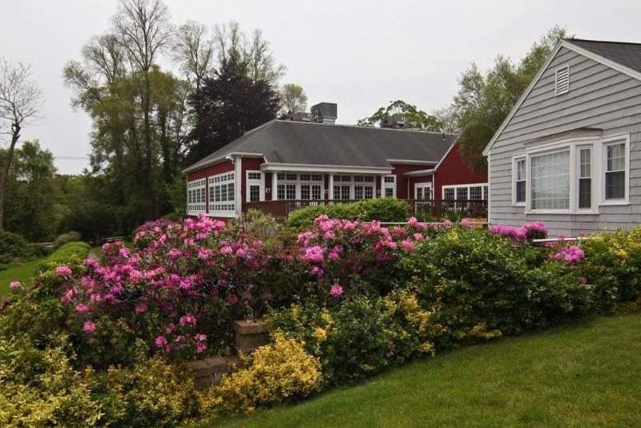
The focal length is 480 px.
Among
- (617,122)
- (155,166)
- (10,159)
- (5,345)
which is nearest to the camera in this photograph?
(5,345)

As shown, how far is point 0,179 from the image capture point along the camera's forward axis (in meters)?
34.0

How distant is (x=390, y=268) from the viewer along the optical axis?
5.70m

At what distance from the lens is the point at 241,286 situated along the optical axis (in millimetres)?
4992

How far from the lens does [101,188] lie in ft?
126

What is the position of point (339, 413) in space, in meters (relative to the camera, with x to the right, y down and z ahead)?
(0.14, 1.51, 3.66)

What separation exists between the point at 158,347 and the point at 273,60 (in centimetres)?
4620

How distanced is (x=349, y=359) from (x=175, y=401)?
1544 mm

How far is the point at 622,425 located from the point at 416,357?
1966 mm

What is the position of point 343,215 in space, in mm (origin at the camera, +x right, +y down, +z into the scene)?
(788, 41, 16656)

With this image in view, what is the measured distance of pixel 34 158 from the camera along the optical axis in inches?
1538

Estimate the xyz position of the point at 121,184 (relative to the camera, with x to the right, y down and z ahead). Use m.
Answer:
(-15.51, -2.28, 37.59)

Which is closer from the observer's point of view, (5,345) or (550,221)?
(5,345)

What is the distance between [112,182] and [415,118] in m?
31.2

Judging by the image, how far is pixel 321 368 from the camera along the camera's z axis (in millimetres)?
4281

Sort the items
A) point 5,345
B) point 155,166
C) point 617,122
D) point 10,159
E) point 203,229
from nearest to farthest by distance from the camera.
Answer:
point 5,345, point 203,229, point 617,122, point 10,159, point 155,166

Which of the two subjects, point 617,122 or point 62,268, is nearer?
point 62,268

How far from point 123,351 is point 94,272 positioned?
3.57 ft

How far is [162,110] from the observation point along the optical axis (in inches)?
1505

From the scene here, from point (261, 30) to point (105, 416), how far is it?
155ft

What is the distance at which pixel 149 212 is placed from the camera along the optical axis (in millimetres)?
37188

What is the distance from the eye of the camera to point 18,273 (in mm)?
20312

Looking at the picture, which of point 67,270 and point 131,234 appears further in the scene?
point 131,234
